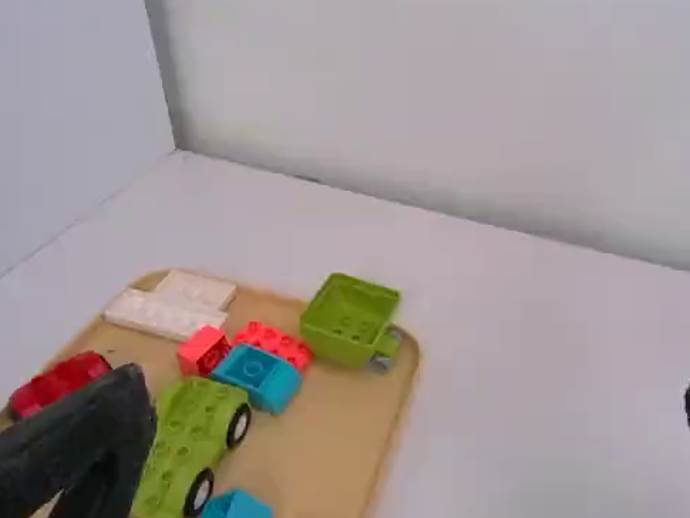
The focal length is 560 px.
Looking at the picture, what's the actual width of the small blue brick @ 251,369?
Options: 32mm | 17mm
32mm
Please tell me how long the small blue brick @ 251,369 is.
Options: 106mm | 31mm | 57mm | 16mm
57mm
